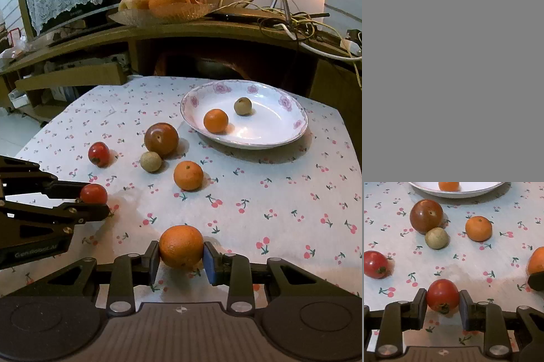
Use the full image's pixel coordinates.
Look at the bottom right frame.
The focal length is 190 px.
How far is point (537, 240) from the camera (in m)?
0.22
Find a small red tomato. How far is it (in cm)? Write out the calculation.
Pixel: (442, 295)
Endpoints: (440, 313), (446, 279)
Size in the image = sqrt((446 - 440)^2 + (313 - 279)^2) = 35 px
Physical size ≈ 2.8 cm
Depth = focal length * physical size / size in the image = 190 * 2.8 / 35 = 15.2 cm
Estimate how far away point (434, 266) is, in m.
0.21
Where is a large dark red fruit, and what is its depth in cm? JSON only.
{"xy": [426, 215], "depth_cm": 21.7}
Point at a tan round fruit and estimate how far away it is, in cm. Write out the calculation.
Pixel: (436, 238)
Endpoints: (427, 244), (447, 233)
Size in the image = sqrt((447 - 427)^2 + (244 - 233)^2) = 23 px
Physical size ≈ 2.6 cm
Depth = focal length * physical size / size in the image = 190 * 2.6 / 23 = 21.5 cm
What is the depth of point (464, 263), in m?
0.21
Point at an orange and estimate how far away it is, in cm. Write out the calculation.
Pixel: (478, 228)
Endpoints: (465, 229), (492, 229)
Size in the image = 492 - 465 = 27 px
Physical size ≈ 3.2 cm
Depth = focal length * physical size / size in the image = 190 * 3.2 / 27 = 22.5 cm
